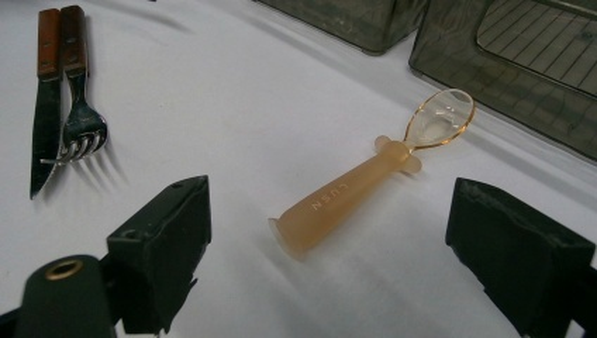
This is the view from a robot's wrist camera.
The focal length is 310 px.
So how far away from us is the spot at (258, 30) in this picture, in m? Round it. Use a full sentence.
The range from the camera to the spot at (258, 30) is 0.25 m.
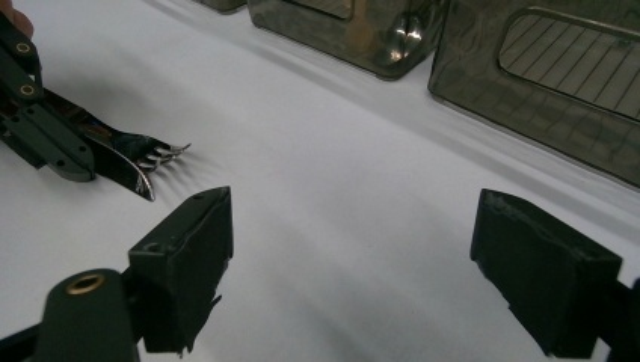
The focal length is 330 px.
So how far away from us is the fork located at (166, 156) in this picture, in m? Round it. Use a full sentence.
The range from the camera to the fork located at (166, 156) is 0.19 m.
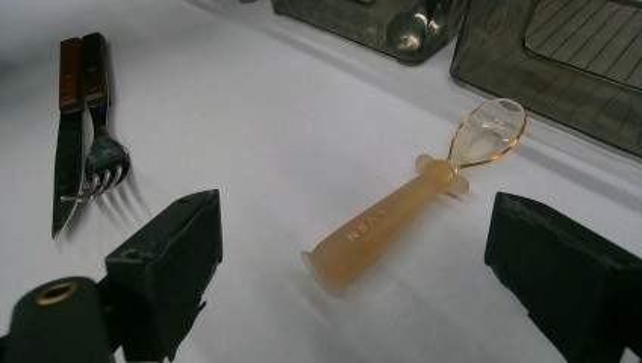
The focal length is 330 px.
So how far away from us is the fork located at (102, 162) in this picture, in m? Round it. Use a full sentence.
The range from the camera to the fork located at (102, 162) is 0.18 m.
